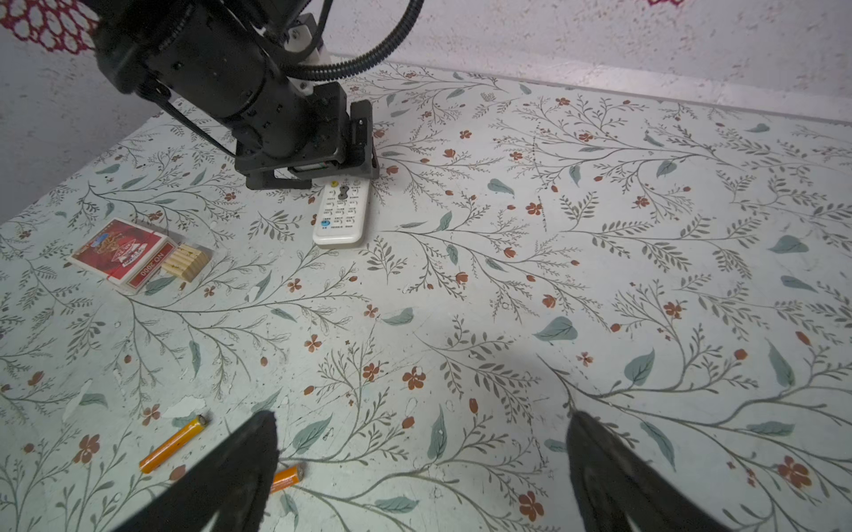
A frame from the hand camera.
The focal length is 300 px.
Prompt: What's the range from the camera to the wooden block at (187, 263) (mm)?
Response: I'd say 300 millimeters.

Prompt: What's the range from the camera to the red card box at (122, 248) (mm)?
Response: I'd say 311 millimeters.

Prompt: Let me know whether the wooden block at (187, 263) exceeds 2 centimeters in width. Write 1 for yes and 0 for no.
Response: 1

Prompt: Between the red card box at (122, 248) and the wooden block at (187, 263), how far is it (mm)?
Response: roughly 79 millimeters

